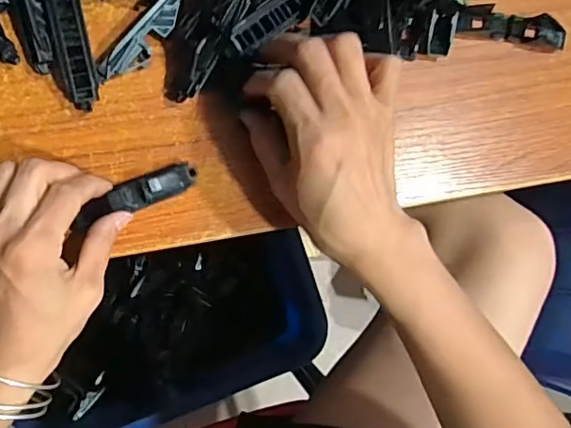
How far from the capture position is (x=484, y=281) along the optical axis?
0.44 metres

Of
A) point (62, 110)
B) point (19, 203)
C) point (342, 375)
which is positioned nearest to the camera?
point (19, 203)

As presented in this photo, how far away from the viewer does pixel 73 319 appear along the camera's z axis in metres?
0.27

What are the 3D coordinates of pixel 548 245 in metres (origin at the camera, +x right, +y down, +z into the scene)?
(0.207, 0.026, 0.449)

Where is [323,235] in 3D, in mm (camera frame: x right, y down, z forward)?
(20, 12, 293)

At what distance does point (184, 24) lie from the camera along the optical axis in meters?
0.32

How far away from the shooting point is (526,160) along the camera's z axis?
38.6 cm

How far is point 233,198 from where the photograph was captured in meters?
0.34

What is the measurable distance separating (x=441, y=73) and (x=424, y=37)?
0.03 metres

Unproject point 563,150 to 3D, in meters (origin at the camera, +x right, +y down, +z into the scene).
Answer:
(0.190, -0.044, 0.393)

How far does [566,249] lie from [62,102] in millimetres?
755

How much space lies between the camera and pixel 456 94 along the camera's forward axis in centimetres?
37.9

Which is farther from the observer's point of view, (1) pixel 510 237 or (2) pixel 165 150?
(1) pixel 510 237

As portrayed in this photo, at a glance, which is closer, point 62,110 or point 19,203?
point 19,203

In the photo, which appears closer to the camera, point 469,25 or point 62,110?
point 62,110

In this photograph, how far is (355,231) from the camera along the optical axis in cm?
29.2

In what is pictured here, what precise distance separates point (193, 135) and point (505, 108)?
217 mm

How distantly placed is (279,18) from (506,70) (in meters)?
0.17

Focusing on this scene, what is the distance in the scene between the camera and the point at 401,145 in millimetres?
373

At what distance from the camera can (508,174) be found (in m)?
0.38

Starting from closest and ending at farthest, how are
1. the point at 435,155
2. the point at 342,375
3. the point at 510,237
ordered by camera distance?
1. the point at 435,155
2. the point at 510,237
3. the point at 342,375

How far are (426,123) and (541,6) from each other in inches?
4.61

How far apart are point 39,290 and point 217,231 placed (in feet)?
0.38
